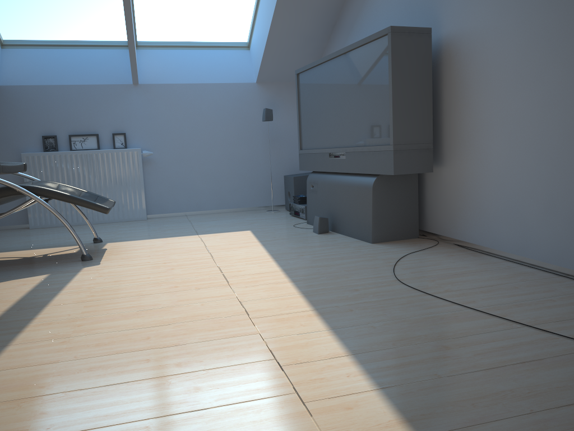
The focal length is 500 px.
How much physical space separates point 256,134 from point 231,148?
344 mm

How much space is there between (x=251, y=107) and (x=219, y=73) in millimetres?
530

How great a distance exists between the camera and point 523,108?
2669 mm

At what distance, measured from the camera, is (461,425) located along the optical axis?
1.21m

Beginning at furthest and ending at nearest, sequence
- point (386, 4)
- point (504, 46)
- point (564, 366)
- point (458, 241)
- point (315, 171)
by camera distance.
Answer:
1. point (315, 171)
2. point (386, 4)
3. point (458, 241)
4. point (504, 46)
5. point (564, 366)

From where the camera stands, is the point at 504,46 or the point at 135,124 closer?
the point at 504,46

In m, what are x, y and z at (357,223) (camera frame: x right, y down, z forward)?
(0.53, 0.06, 3.75)

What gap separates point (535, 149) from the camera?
2.62 meters

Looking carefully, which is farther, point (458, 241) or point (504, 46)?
point (458, 241)

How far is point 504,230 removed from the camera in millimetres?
2891

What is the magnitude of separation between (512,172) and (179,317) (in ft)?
6.47

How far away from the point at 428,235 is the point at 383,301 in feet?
5.34

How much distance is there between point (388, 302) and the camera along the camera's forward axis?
2193 millimetres

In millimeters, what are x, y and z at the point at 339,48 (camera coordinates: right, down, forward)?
(536, -1706, 5086)

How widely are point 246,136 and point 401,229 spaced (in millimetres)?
2805

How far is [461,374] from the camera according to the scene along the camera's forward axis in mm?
1483

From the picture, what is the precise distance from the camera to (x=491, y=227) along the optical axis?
9.84 ft

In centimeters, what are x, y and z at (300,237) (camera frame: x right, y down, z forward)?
(11, 17, 398)

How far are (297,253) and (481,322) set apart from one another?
5.23 ft

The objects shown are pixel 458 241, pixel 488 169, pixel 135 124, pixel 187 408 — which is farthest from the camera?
pixel 135 124

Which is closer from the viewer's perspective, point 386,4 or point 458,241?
point 458,241

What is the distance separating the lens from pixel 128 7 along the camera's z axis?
14.6 feet

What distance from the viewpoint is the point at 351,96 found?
3.77 metres
